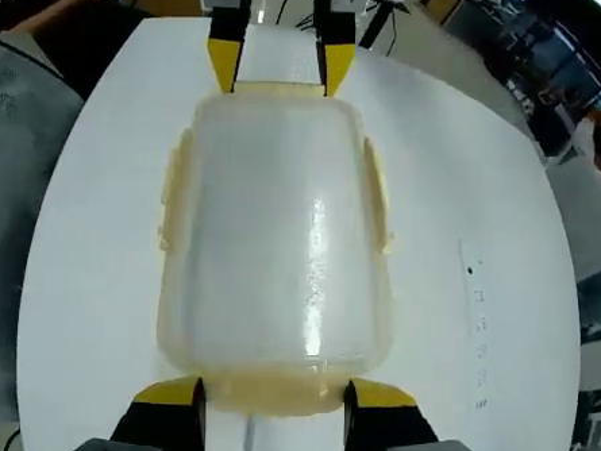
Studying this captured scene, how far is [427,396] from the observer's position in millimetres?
286

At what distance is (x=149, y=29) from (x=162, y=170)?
0.376 m

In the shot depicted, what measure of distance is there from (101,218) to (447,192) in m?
0.494

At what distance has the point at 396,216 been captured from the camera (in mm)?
371

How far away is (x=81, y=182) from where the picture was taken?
0.262m

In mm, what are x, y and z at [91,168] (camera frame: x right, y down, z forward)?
(-248, -77, 272)

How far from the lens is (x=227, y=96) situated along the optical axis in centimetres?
17.7

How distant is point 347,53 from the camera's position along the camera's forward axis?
0.533 ft

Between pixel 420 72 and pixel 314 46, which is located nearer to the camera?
pixel 314 46

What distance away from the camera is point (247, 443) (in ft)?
0.700

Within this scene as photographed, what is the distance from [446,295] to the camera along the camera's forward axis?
1.148 feet

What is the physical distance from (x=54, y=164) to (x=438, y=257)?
0.539m

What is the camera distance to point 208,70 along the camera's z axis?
38.6 centimetres

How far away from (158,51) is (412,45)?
316.7cm

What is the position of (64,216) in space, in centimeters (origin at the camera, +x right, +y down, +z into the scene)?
(-26.3, -1.8, 24.1)

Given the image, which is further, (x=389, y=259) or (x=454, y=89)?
(x=454, y=89)

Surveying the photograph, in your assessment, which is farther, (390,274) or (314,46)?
(314,46)
